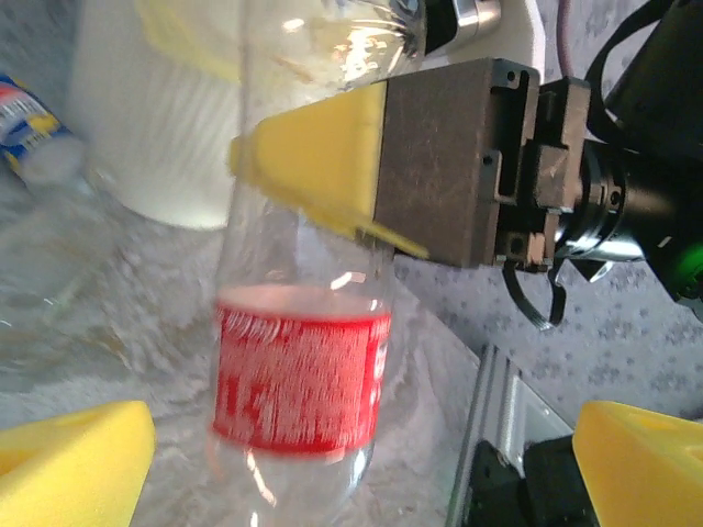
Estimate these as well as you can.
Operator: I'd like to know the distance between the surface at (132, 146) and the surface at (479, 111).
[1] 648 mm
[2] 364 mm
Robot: 2
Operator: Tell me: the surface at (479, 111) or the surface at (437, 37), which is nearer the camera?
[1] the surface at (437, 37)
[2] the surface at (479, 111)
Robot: 2
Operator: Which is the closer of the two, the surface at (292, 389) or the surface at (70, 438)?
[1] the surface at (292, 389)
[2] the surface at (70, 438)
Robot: 2
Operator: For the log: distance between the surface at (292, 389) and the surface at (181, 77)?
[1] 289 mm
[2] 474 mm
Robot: 1
